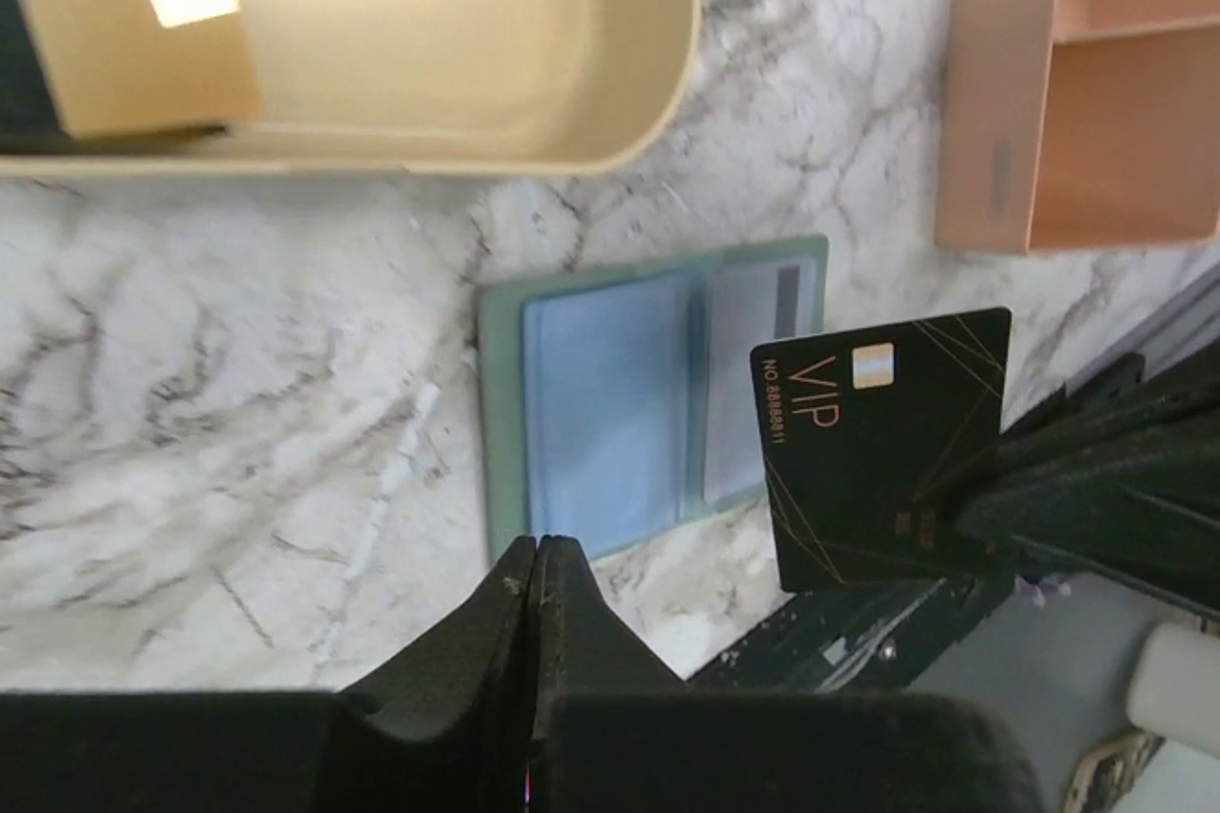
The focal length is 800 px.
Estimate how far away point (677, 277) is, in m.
0.27
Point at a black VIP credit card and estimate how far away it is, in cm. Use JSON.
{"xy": [878, 452], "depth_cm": 19.2}
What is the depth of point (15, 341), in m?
0.17
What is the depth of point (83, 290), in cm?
17.8
